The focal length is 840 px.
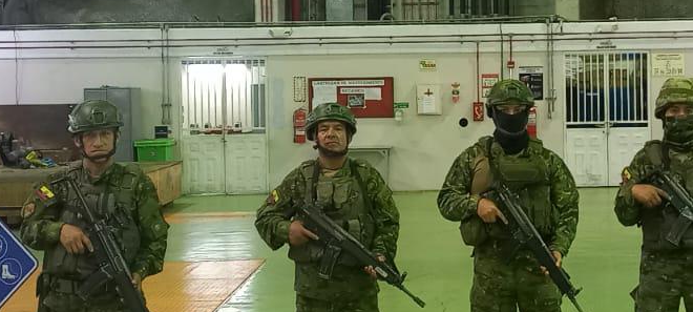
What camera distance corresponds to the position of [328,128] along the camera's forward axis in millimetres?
4063

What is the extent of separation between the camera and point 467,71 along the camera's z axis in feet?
46.3

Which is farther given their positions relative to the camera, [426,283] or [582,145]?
[582,145]

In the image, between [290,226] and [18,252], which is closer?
[290,226]

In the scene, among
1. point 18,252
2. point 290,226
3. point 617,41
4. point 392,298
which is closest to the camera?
point 290,226

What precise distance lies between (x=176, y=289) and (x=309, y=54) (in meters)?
6.97

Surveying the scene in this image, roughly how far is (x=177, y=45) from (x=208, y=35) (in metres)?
0.55

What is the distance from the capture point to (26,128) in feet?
44.3

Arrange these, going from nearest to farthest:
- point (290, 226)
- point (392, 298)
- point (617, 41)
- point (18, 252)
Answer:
point (290, 226) → point (18, 252) → point (392, 298) → point (617, 41)

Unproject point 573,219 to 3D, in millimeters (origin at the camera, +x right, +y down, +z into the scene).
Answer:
(1116, 308, 4027)

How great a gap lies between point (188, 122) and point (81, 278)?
10940 millimetres

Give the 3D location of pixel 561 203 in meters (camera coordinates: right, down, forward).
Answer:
(1.05, 0.23, 4.03)

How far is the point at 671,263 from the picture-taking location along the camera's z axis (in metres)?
3.95

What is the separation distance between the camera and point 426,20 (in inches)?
645

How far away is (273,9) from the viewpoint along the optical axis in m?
16.1

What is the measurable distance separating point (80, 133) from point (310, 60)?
411 inches

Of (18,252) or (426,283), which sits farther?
(426,283)

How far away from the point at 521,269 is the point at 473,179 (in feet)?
1.61

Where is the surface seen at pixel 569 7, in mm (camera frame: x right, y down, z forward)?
(4239, -2805, 15428)

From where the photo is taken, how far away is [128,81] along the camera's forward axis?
14.8 metres

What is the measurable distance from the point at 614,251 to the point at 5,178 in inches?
298

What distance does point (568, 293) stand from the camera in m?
3.93

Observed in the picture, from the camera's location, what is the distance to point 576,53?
545 inches
